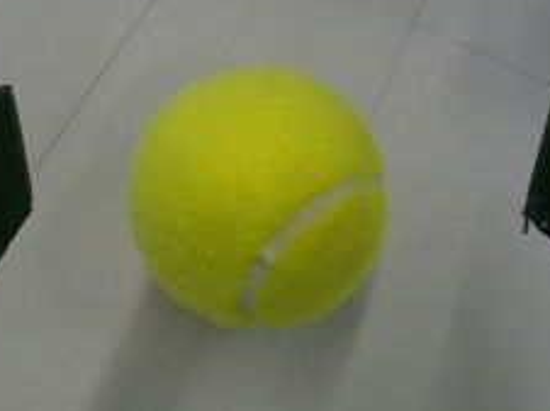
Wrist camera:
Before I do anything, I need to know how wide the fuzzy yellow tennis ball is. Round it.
6 centimeters

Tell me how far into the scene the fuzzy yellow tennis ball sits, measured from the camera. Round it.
11 centimeters

